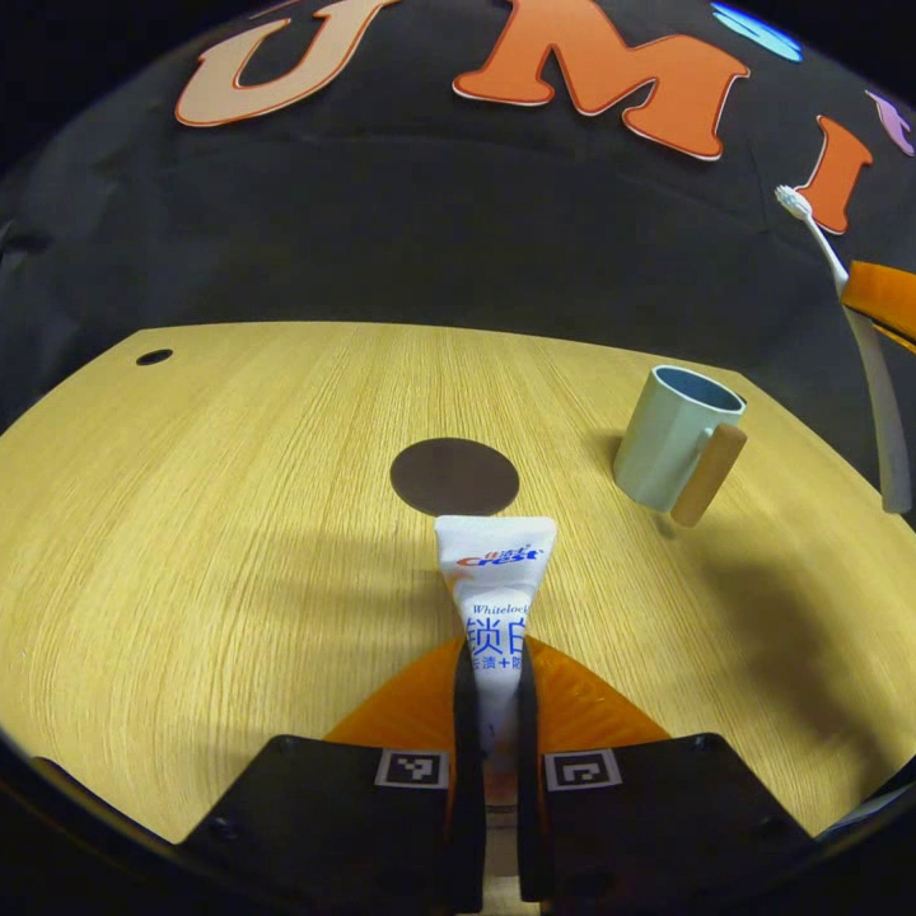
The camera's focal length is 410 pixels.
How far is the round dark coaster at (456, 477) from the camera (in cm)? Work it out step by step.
Real size: about 10.5 cm
Edge pixels: (391, 476), (518, 476)
Apparent size = 518 - 391 = 127 px
Depth = focal length * real size / apparent size = 410 * 10.5 / 127 = 33.9 cm
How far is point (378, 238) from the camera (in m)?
0.43
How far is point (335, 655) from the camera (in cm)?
18.7
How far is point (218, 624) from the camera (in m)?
0.18
